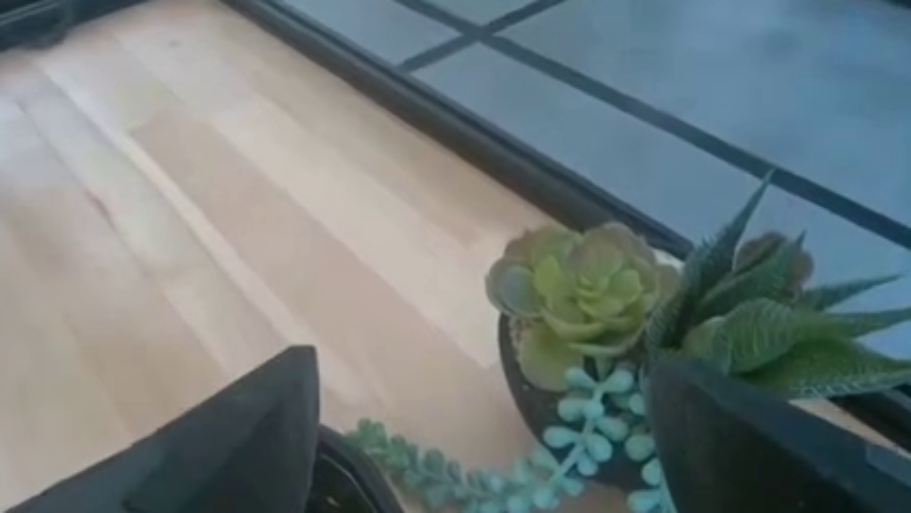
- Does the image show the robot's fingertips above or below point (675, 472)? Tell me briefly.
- The robot's fingertips appear above point (675, 472) in the image.
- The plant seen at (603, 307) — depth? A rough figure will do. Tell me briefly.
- Approximately 24 cm.
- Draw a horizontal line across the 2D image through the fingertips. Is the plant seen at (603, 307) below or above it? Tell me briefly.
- In the 2D image, the plant seen at (603, 307) is above the fingertips.
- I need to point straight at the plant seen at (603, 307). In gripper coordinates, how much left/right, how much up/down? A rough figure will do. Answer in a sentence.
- To line the gripper up with the plant seen at (603, 307) in its own frame, it should move 5 cm to the right and 4 cm down.
